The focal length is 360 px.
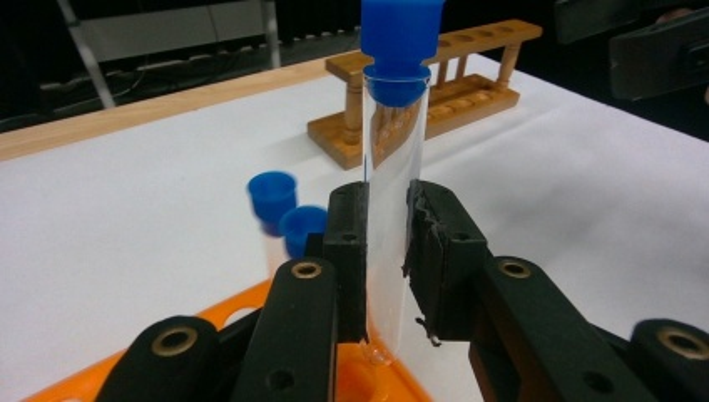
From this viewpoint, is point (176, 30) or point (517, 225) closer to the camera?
point (517, 225)

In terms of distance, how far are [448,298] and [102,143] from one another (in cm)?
36.8

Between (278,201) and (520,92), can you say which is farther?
(520,92)

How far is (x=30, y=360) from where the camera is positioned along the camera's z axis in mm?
185

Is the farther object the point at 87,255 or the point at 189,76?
the point at 189,76

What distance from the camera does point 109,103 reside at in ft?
4.821

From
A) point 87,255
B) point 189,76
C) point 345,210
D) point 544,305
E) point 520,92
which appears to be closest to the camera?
point 544,305

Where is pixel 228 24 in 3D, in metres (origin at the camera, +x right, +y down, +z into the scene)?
(-0.570, -0.802, 1.631)

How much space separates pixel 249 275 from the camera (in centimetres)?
23.0

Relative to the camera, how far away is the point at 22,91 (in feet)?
4.280

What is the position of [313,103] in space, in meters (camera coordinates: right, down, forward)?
(-0.046, -0.111, 0.407)

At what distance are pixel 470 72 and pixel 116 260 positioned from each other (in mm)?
449

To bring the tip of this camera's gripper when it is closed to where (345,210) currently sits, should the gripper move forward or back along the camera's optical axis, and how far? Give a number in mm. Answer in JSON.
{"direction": "back", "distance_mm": 26}

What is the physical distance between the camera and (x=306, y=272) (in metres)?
0.072

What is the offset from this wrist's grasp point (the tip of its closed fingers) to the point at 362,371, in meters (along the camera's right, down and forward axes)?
(-0.007, 0.057, 0.025)

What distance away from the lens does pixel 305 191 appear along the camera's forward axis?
0.959ft

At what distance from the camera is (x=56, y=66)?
1.702 meters

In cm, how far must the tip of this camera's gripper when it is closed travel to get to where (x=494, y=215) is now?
19.4

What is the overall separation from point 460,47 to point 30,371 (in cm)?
36.3

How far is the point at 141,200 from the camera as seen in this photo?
27.8 cm

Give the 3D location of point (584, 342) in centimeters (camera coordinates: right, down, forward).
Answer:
(3.3, 2.0, 5.2)

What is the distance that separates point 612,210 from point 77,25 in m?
1.677

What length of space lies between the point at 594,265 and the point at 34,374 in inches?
13.15

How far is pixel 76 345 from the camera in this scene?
19.2cm

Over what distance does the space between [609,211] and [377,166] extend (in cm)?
29.5

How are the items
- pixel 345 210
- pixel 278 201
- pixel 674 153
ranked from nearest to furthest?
1. pixel 345 210
2. pixel 278 201
3. pixel 674 153

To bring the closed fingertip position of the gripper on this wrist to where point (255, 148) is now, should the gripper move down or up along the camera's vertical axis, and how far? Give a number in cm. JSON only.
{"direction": "up", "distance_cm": 5.7}
